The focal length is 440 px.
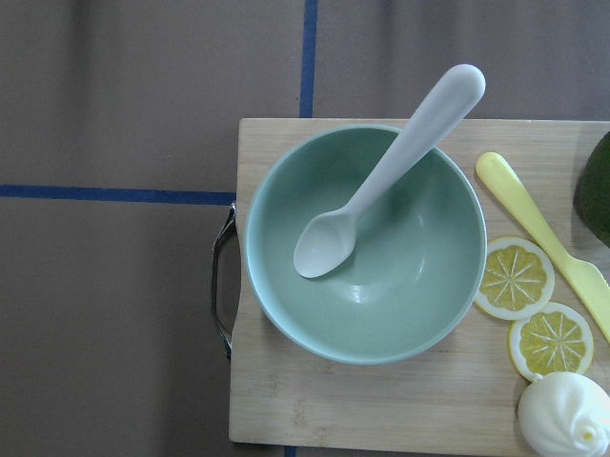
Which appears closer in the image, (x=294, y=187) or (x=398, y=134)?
(x=398, y=134)

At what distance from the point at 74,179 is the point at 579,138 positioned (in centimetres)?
38.6

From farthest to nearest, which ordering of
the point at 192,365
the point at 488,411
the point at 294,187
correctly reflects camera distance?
the point at 192,365 → the point at 488,411 → the point at 294,187

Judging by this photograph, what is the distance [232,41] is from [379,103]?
12.6 centimetres

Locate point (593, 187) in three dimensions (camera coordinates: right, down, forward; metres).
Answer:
(0.189, -0.026, 0.289)

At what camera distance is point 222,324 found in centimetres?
33.9

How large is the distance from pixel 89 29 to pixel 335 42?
0.652ft

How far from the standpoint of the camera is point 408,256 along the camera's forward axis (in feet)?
0.954

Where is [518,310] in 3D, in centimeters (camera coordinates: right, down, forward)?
(15.1, 6.0, 31.3)

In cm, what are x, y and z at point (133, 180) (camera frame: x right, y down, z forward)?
(-13.6, -3.7, 34.9)

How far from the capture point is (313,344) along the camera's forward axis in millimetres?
251

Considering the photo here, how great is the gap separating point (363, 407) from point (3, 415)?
0.936 ft

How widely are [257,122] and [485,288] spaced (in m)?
0.205

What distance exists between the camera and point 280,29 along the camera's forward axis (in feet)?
1.134

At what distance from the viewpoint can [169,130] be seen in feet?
1.143

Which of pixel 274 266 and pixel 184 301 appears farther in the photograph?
pixel 184 301

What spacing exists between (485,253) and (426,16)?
0.202m

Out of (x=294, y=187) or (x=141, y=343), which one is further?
(x=141, y=343)

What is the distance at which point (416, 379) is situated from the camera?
0.316 meters

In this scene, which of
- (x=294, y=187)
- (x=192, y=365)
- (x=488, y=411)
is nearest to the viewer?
(x=294, y=187)

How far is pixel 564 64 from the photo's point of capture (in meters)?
0.331

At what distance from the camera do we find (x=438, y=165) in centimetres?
25.4

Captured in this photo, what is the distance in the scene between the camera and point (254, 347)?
1.053ft
